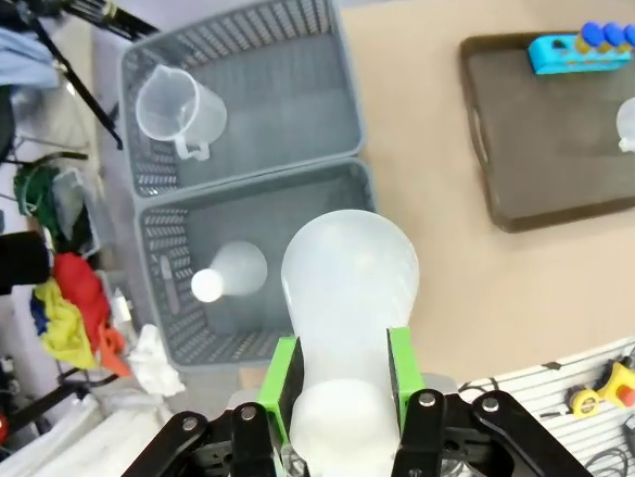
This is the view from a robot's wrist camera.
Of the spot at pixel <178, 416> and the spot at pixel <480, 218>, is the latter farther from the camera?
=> yes
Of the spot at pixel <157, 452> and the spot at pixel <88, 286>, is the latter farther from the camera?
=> yes
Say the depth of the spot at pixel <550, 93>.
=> 0.497 meters
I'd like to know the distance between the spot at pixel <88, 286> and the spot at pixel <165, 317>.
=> 1.218 meters
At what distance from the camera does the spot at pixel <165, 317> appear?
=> 0.500 meters
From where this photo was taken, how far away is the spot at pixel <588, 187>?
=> 0.501 meters
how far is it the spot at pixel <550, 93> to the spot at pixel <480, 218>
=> 0.228 meters
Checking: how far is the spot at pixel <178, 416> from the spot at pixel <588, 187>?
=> 0.620 meters
